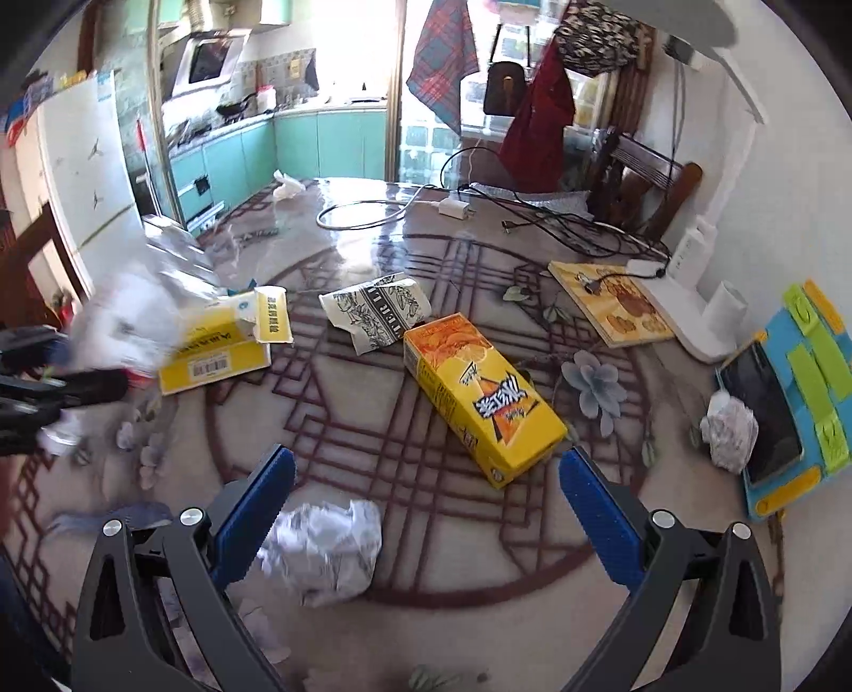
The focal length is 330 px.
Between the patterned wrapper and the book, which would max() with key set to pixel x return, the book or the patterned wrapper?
the book
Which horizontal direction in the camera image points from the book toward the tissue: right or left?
left
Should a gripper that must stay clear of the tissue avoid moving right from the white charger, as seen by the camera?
no
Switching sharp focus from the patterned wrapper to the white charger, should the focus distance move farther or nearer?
farther
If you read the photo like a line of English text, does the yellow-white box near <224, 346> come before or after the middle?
before
